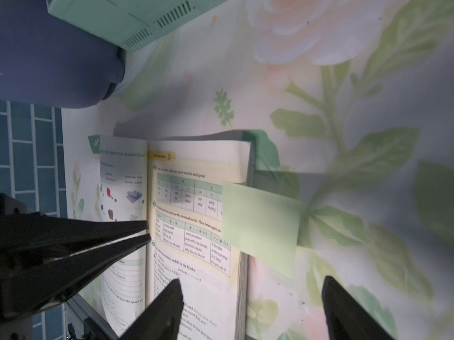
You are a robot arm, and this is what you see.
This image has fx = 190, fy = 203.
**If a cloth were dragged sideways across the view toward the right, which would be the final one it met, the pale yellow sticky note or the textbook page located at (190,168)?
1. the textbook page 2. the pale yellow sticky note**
2

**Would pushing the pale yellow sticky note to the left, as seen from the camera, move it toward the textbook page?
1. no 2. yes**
2

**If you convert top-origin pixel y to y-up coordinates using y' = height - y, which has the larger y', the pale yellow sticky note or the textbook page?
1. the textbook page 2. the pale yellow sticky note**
1

